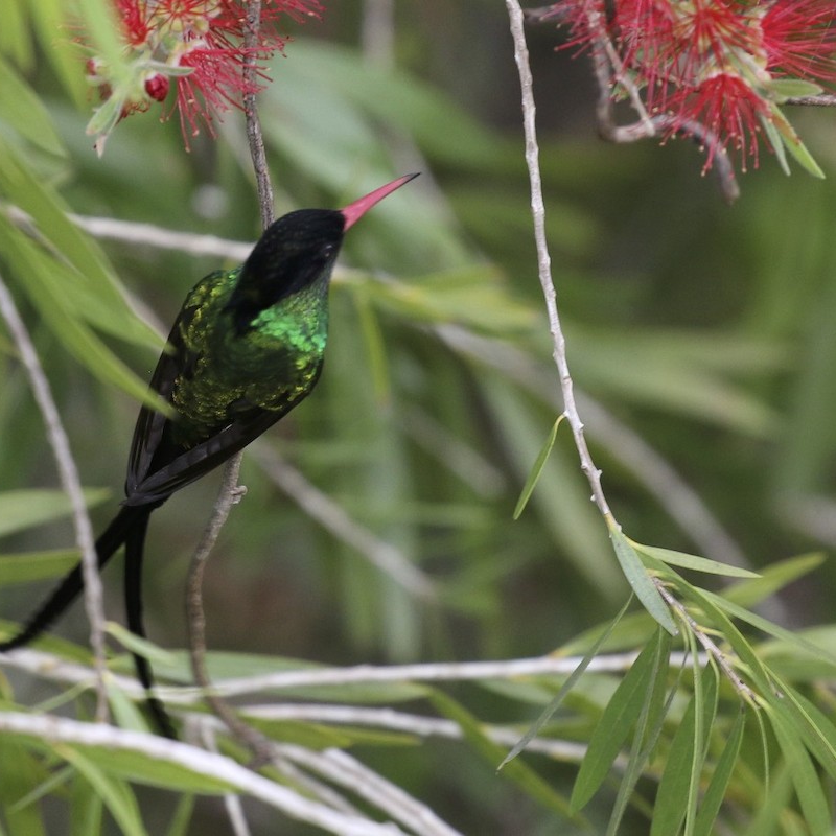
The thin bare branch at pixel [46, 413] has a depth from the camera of 40.9 cm.
